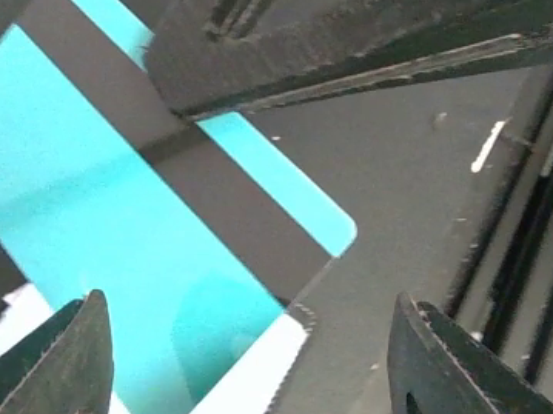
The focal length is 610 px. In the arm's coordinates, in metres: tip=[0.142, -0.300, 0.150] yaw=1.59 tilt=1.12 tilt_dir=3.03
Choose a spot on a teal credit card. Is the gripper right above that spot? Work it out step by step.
Teal credit card: at (201, 231)
Spot straight below the gripper: (242, 346)
Gap right in the picture ≈ -0.009 m
Gap up in the picture ≈ 0.018 m
Picture right, in the arm's axes = (cos(yaw), sin(yaw)) = (cos(1.59), sin(1.59)) = (-0.019, 1.000)
Picture up, in the arm's axes = (-sin(yaw), cos(yaw)) = (-1.000, -0.019)
Move = gap right * picture right + gap up * picture up = -0.009 * (-0.019, 1.000) + 0.018 * (-1.000, -0.019) = (-0.018, -0.009) m
Goal = tip + move = (0.142, -0.300) + (-0.018, -0.009) = (0.124, -0.309) m
Distance to move = sqrt((-0.018)^2 + (-0.009)^2) = 0.02012 m
Lined up (within 0.02 m)? 0.02012 >= 0.02, so no
